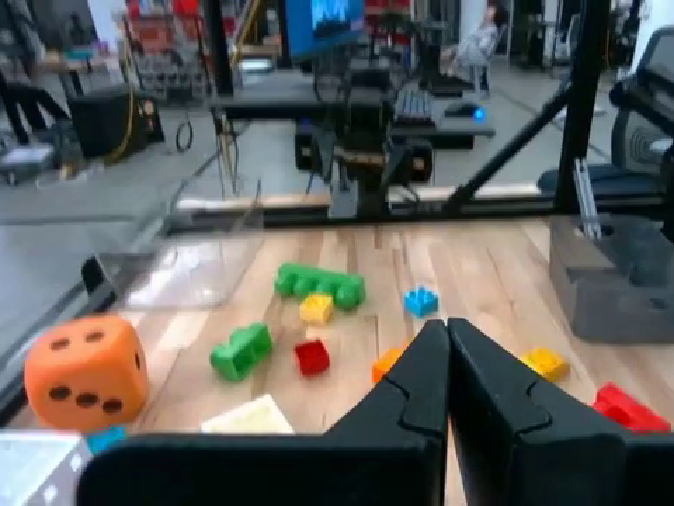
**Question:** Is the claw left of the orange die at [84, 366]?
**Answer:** Nope.

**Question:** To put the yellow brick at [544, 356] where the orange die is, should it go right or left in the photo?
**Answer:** Left.

